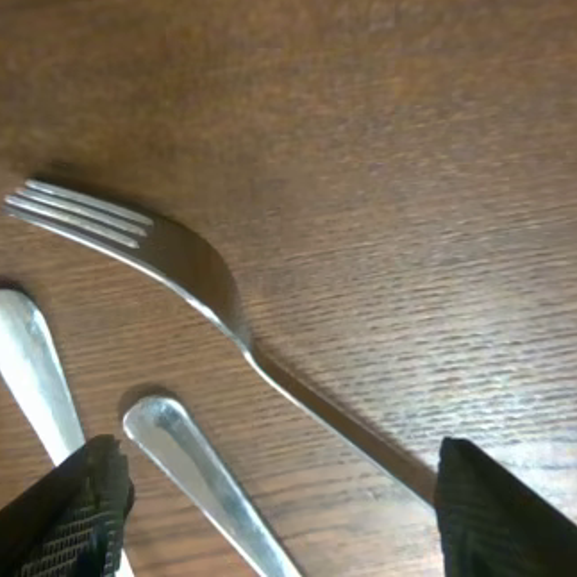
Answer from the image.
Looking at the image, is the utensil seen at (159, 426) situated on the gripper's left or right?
Left.
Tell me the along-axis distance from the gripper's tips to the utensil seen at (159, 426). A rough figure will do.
7 centimetres.
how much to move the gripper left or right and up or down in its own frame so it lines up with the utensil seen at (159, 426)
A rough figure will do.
Left 4 centimetres, down 5 centimetres.
